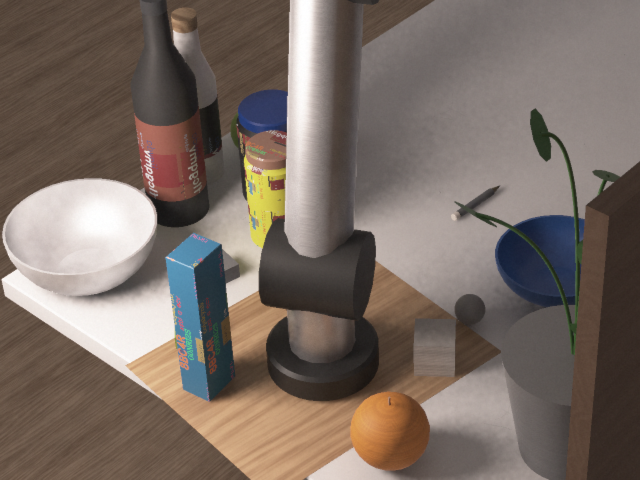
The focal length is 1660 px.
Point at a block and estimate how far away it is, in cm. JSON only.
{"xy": [434, 347], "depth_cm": 176.6}
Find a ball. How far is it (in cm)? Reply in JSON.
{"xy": [469, 309], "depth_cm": 183.1}
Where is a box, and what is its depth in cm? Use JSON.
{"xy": [201, 316], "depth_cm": 170.2}
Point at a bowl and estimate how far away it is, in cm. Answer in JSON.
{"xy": [81, 235], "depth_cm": 199.1}
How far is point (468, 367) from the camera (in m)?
1.80
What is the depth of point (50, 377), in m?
3.19
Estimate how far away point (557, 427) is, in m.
1.60
